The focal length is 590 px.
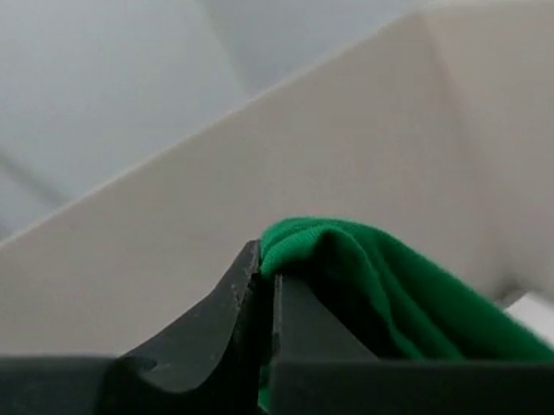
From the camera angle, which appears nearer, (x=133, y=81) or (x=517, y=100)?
(x=517, y=100)

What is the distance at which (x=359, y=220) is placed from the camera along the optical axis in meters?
0.956

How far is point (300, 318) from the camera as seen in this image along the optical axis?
0.095m

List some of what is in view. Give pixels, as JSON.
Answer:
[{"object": "green cloth", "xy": [402, 302]}]

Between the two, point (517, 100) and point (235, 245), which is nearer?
point (517, 100)

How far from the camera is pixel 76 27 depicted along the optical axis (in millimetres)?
1908

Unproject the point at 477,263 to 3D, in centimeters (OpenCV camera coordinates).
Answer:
(36.7, 10.2, 106.8)

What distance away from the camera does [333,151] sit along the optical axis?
35.50 inches

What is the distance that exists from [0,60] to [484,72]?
1610mm

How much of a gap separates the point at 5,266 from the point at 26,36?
1.348 m

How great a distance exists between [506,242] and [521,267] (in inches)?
2.02

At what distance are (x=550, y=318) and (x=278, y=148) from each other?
20.79 inches

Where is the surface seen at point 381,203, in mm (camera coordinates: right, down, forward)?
(172, -7, 963)

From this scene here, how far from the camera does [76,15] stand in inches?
74.78

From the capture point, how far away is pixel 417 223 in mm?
1000

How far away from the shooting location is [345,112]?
2.921 ft

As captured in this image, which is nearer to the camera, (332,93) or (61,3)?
(332,93)

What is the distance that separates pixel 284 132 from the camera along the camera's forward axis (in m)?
0.863
